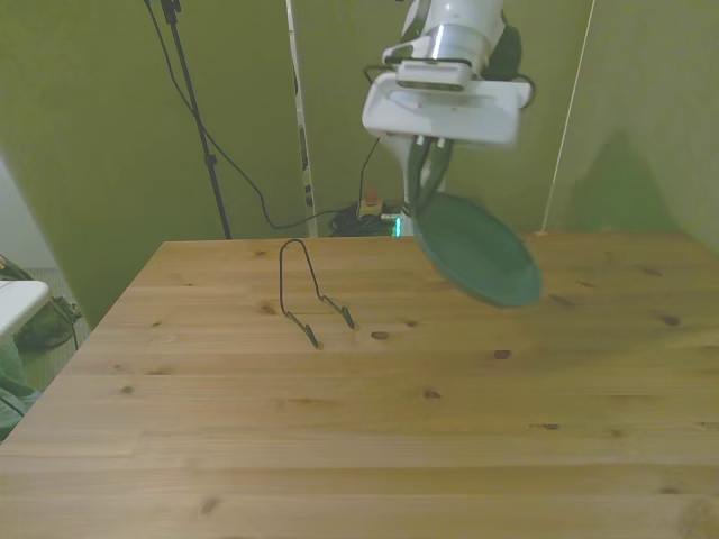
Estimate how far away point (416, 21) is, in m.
0.582
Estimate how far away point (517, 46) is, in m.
0.623
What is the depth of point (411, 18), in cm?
59.5
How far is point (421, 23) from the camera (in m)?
0.577
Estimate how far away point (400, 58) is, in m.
0.553
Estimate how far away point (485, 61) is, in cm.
53.5
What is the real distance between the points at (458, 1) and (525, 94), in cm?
13.7
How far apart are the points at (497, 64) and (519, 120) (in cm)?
16.3
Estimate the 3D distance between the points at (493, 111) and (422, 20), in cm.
17.1
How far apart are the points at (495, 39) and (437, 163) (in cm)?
22.7
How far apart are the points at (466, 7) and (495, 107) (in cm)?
12.5
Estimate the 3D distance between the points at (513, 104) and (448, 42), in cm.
10.8
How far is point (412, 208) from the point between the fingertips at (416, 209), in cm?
0.7
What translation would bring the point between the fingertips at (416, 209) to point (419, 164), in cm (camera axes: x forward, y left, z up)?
-0.7, -0.3, 5.6
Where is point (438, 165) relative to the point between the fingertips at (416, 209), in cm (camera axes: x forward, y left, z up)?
-1.7, -2.6, 5.2
